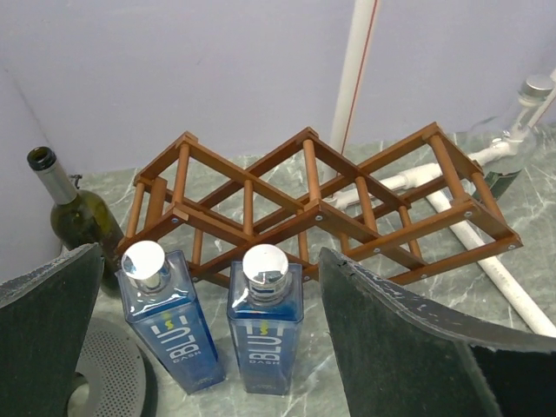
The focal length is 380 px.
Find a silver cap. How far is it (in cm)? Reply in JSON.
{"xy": [265, 264], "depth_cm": 27.5}
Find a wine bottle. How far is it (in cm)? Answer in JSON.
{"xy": [83, 221], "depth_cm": 46.3}
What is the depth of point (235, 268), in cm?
31.1
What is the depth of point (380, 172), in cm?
71.8
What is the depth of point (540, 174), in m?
0.68
